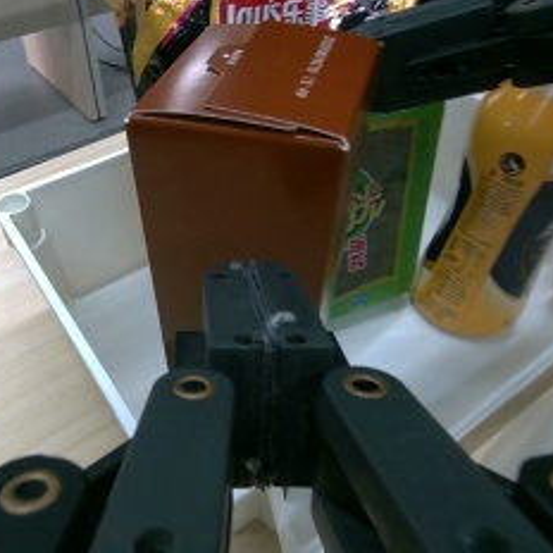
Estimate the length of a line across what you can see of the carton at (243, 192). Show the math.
True size ≈ 5.1 cm
Edges: (135, 170), (343, 213)
Size in pixels = √((343 - 135)² + (213 - 170)²) = 212 px
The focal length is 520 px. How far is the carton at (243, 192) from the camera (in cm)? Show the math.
Distance = focal length · true size / size in pixels = 520 · 5.1 / 212 = 12.5 cm
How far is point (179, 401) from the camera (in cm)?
6.6
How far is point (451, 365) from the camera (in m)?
0.282
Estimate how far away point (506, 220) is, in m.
0.235
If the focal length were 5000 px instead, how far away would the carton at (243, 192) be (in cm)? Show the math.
Distance = focal length · true size / size in pixels = 5000 · 5.1 / 212 = 120.3 cm
